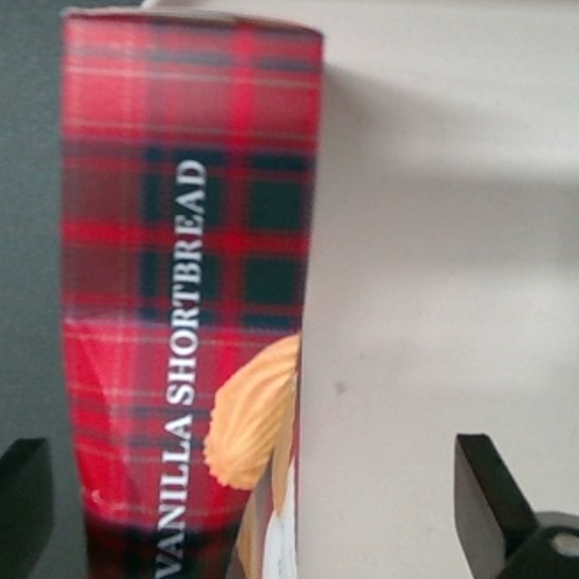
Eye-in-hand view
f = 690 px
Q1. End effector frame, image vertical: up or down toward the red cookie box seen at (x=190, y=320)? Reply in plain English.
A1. In the picture, up.

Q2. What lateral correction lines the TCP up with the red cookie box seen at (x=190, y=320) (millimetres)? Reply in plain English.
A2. Around 5 mm left.

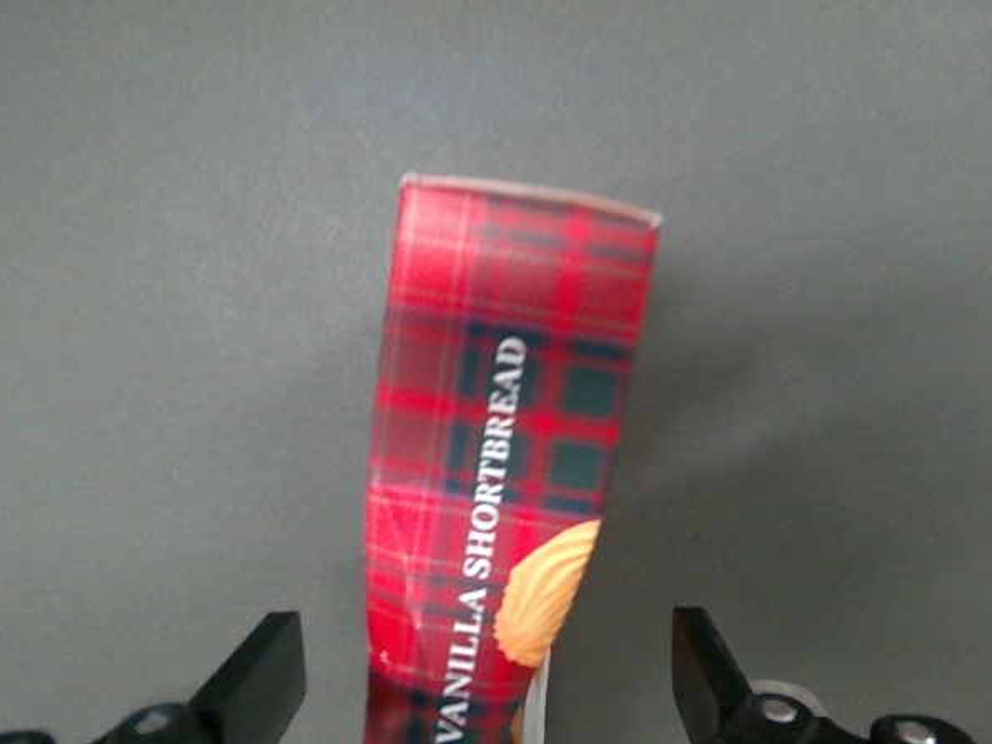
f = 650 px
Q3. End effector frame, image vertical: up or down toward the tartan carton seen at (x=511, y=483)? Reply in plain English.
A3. In the picture, up.

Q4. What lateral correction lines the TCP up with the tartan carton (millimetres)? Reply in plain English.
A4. Around 9 mm right.

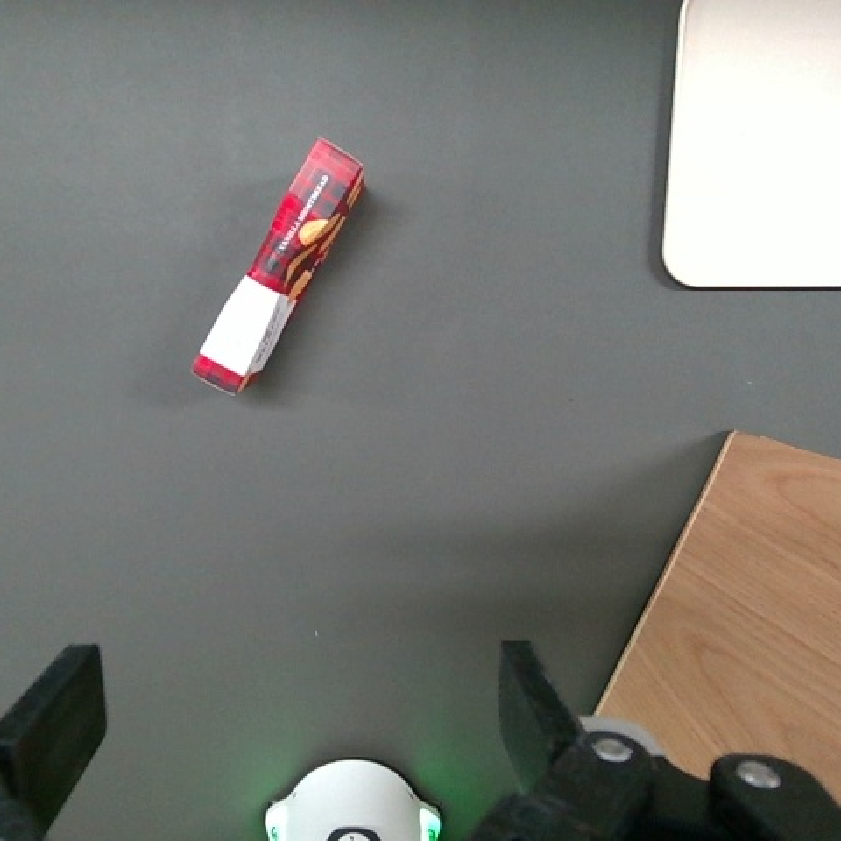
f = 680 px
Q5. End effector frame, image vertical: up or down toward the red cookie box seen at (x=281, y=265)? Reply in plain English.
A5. In the picture, up.

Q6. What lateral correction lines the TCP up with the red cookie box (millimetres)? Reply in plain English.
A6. Around 37 mm left.

